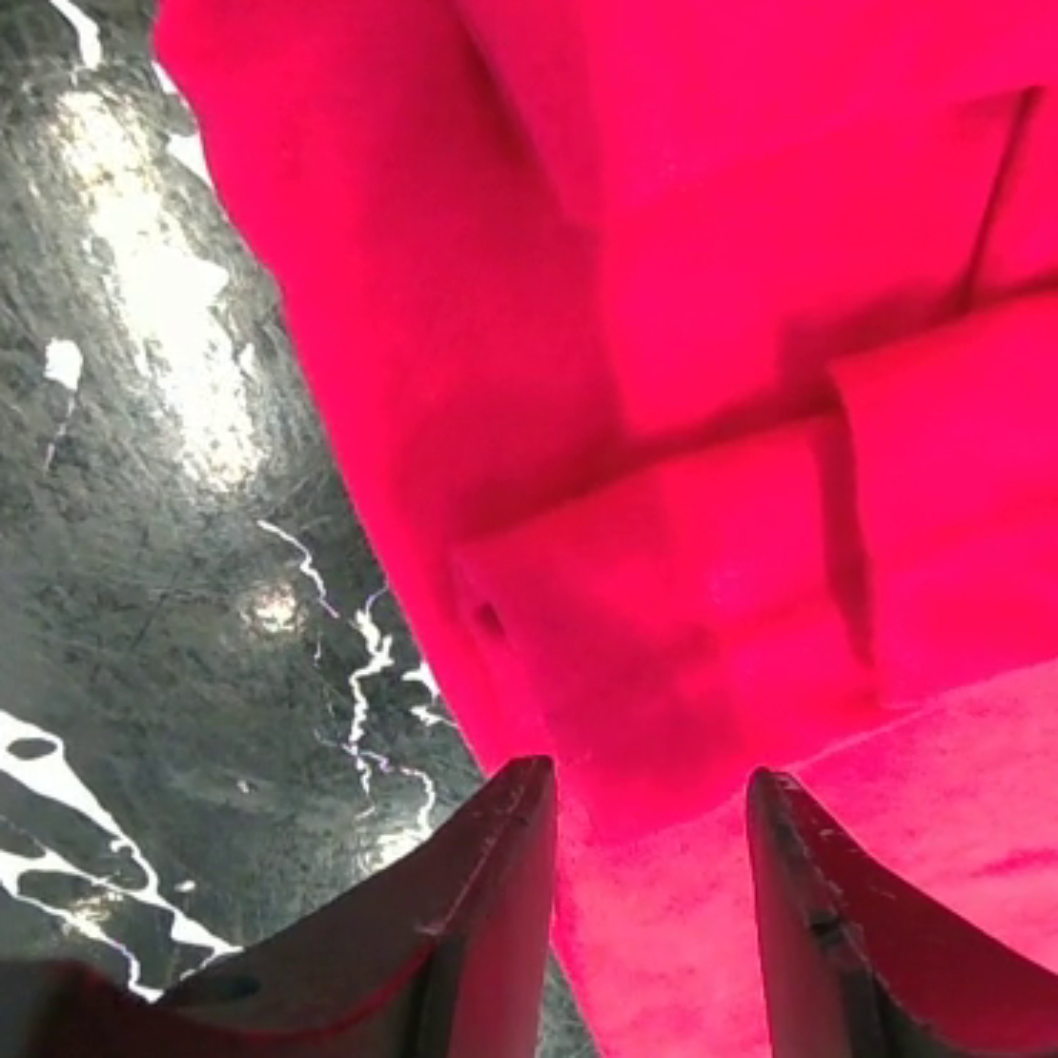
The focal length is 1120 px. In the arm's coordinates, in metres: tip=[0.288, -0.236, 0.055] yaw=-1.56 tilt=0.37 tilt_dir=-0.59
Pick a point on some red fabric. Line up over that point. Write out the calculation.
Red fabric: at (990, 396)
Spot straight below the gripper: (637, 745)
Gap right in the image ≈ 0.049 m
Gap up in the image ≈ 0.045 m
Image right, in the arm's axes = (cos(yaw), sin(yaw)) = (cos(-1.56), sin(-1.56)) = (0.011, -1.000)
Image up, in the arm's axes = (-sin(yaw), cos(yaw)) = (1.000, 0.011)
Move = gap right × image right + gap up × image up = 0.049 × (0.011, -1.000) + 0.045 × (1.000, 0.011) = (0.046, -0.049) m
Goal = tip + move = (0.288, -0.236) + (0.046, -0.049) = (0.334, -0.285) m
Distance to move = √(0.046² + (-0.049)²) = 0.067 m
Lined up to begin with (within 0.02 m)? 0.067 ≥ 0.02, so no
